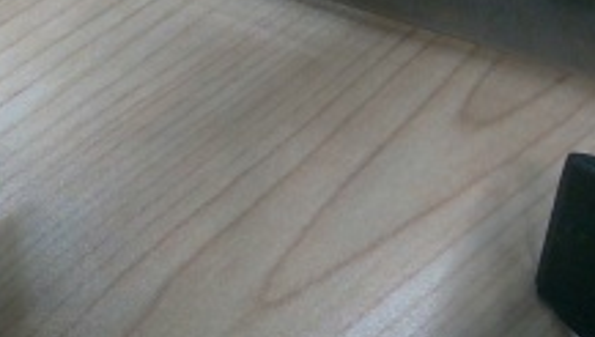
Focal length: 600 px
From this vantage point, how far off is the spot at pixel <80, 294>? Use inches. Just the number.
3.6
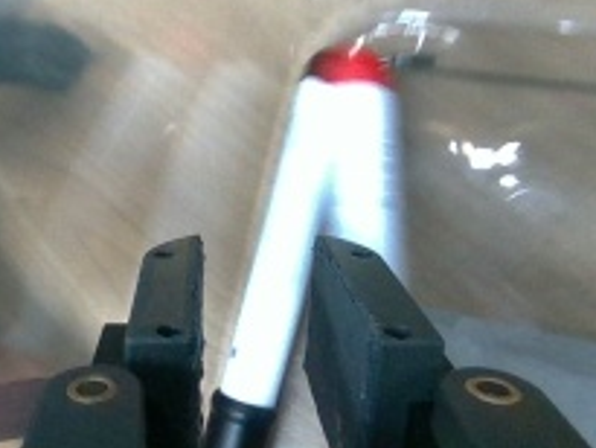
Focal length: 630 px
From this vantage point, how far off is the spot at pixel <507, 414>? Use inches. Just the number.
2.7
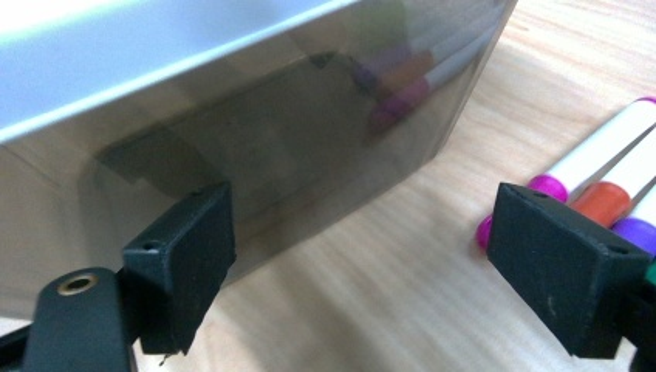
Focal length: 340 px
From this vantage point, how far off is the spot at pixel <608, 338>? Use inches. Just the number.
2.5
